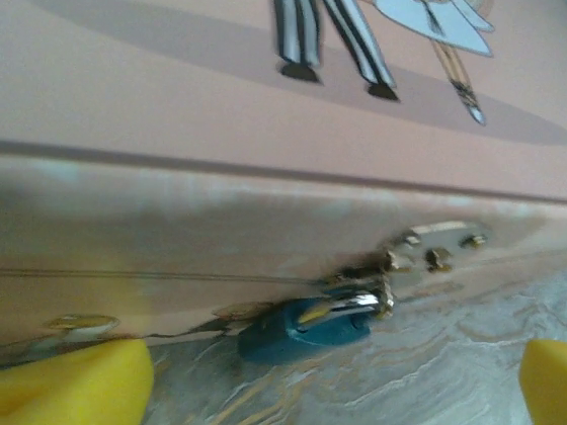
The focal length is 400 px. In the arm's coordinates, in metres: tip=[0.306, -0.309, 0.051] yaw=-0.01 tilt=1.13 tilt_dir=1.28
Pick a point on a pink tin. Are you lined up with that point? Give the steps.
Pink tin: at (305, 142)
Going straight down, the gripper lands at: (276, 388)
Offset right in the picture ≈ -0.033 m (measured in the arm's xy plane; from this camera angle, the point appears right of the landing spot)
Offset up in the picture ≈ 0.012 m
Picture right, in the arm's axes = (cos(yaw), sin(yaw)) = (cos(-0.01), sin(-0.01)) = (1.000, -0.010)
Picture up, in the arm's axes = (-sin(yaw), cos(yaw)) = (0.010, 1.000)
Move = offset right × picture right + offset up × picture up = -0.033 × (1.000, -0.010) + 0.012 × (0.010, 1.000) = (-0.033, 0.012) m
Target = tip + move = (0.306, -0.309) + (-0.033, 0.012) = (0.273, -0.297) m
Length of the move = √((-0.033)² + 0.012²) = 0.035 m
Lined up (within 0.02 m)? 0.035 ≥ 0.02, so no
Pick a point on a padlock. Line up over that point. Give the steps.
Padlock: at (309, 326)
Going straight down, the gripper lands at: (276, 388)
Offset right in the picture ≈ -0.010 m (measured in the arm's xy plane; from this camera angle, the point appears right of the landing spot)
Offset up in the picture ≈ 0.005 m
Picture right, in the arm's axes = (cos(yaw), sin(yaw)) = (cos(-0.01), sin(-0.01)) = (1.000, -0.010)
Picture up, in the arm's axes = (-sin(yaw), cos(yaw)) = (0.010, 1.000)
Move = offset right × picture right + offset up × picture up = -0.010 × (1.000, -0.010) + 0.005 × (0.010, 1.000) = (-0.010, 0.005) m
Target = tip + move = (0.306, -0.309) + (-0.010, 0.005) = (0.296, -0.304) m
Length of the move = √((-0.010)² + 0.005²) = 0.011 m
Already lined up (within 0.02 m)? 0.011 < 0.02, so yes
